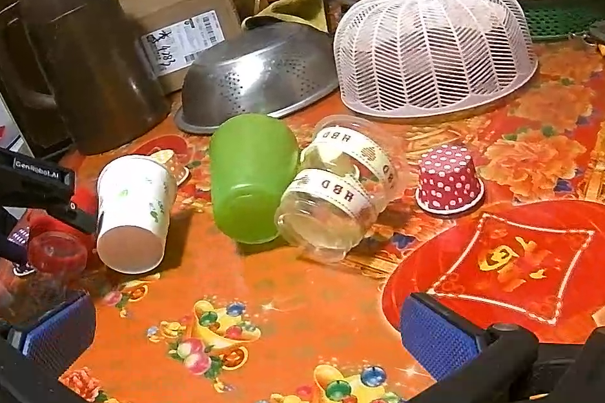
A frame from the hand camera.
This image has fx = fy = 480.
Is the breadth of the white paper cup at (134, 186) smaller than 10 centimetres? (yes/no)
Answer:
yes
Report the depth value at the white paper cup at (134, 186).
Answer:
38.2 centimetres or so.
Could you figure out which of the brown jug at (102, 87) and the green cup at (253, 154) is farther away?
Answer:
The brown jug, by depth.
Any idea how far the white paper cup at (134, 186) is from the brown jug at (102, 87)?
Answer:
The distance is about 31.6 centimetres.
